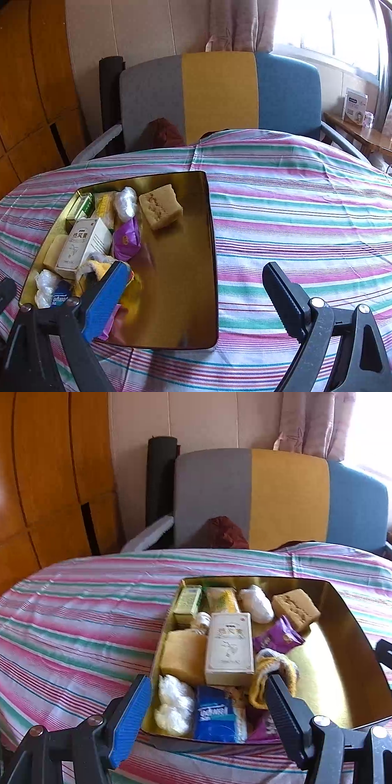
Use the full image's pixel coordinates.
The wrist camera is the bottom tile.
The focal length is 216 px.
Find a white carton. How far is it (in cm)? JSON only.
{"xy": [230, 645], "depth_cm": 24.8}
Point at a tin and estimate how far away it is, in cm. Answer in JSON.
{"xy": [363, 652], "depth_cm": 24.4}
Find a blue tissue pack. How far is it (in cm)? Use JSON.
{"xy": [212, 715], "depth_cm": 20.5}
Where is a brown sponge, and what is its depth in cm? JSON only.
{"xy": [296, 608], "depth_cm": 31.9}
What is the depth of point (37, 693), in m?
0.247
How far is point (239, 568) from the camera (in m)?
0.500
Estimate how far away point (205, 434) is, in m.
0.900
